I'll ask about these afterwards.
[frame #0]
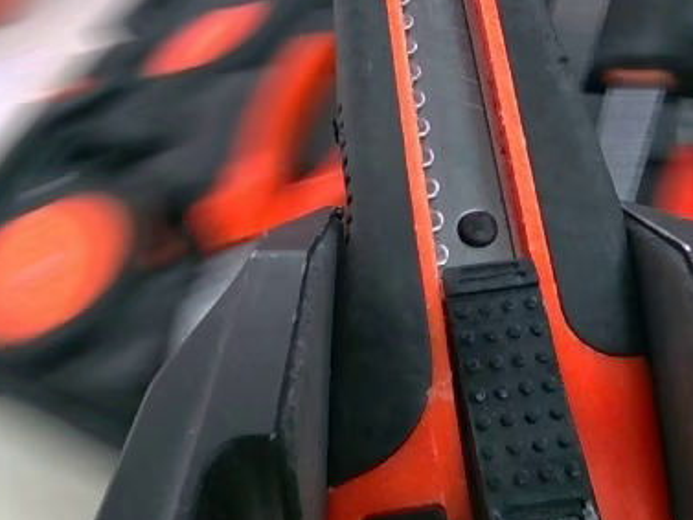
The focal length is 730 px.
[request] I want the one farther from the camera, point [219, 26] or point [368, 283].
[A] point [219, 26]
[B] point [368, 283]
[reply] [A] point [219, 26]
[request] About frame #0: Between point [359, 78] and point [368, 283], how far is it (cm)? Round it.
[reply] 3 cm
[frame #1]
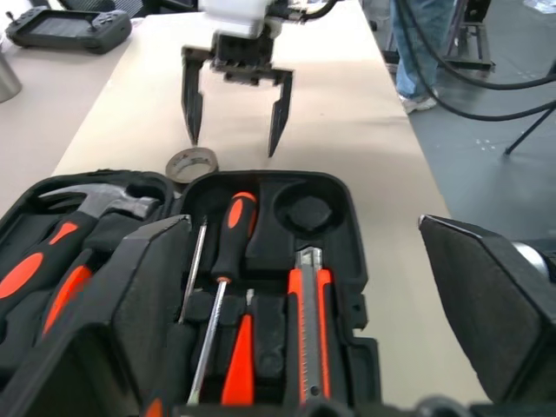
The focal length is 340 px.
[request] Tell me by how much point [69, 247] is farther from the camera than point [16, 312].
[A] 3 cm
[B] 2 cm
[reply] [A] 3 cm
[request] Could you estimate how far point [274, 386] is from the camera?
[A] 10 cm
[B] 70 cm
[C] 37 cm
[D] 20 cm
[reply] [D] 20 cm
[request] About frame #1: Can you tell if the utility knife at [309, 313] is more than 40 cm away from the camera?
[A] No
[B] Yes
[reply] [A] No
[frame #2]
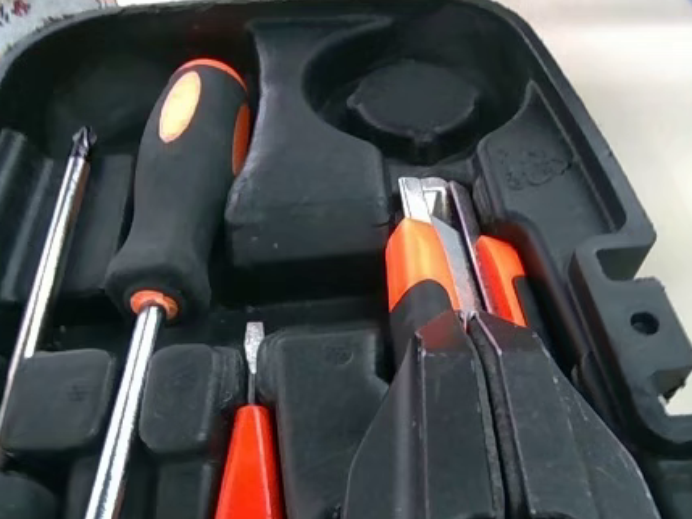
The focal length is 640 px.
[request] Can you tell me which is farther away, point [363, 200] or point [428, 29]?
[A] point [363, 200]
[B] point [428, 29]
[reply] [B] point [428, 29]
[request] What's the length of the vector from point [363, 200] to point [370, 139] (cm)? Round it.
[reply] 3 cm
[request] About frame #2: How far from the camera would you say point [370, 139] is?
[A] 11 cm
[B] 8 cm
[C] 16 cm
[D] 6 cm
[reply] [C] 16 cm
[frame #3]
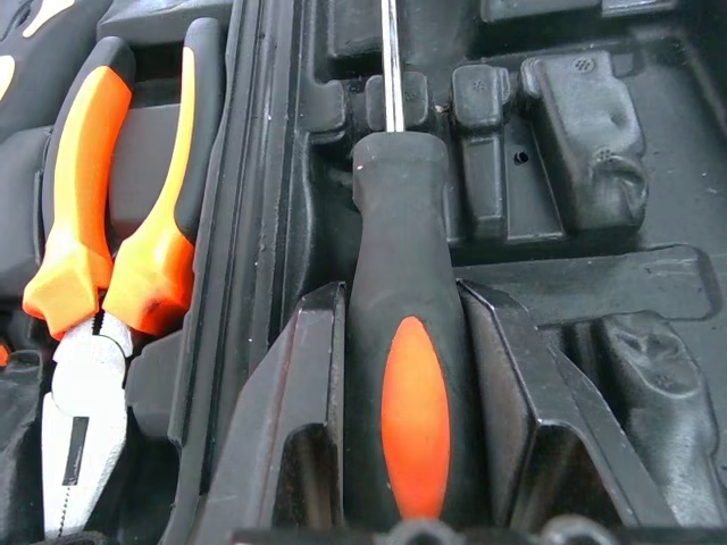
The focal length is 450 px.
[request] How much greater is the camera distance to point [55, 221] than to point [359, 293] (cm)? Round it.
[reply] 3 cm
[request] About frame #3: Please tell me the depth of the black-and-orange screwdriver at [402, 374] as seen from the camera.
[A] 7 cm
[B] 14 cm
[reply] [A] 7 cm
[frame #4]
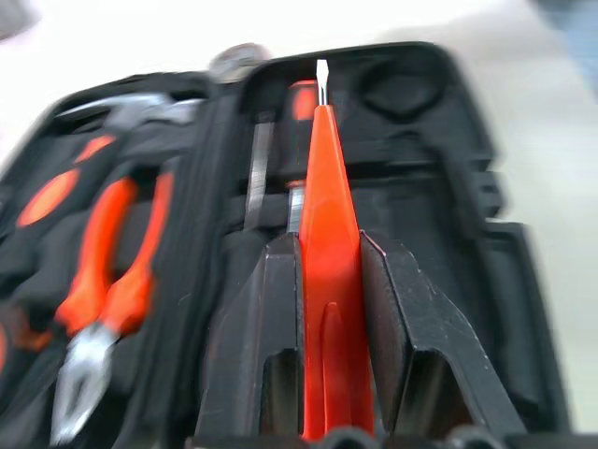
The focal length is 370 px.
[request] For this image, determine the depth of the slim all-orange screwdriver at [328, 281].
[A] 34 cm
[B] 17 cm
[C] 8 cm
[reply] [C] 8 cm
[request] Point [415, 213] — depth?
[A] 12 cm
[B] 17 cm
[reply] [B] 17 cm
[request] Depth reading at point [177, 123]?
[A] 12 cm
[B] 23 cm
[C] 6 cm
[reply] [B] 23 cm
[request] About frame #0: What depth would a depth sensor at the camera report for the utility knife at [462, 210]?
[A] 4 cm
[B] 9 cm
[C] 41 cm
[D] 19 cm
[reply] [B] 9 cm
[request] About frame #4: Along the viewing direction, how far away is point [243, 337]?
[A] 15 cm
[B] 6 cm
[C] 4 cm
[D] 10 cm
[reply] [B] 6 cm
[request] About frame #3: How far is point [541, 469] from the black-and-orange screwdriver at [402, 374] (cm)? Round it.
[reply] 2 cm
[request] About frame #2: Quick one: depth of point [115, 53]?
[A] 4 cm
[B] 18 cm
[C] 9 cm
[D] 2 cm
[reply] [B] 18 cm
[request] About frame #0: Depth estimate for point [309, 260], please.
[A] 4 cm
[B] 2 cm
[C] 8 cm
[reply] [C] 8 cm
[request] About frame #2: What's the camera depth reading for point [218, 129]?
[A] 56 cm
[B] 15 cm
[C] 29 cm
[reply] [B] 15 cm
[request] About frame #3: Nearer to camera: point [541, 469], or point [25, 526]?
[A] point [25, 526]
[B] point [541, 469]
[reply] [B] point [541, 469]
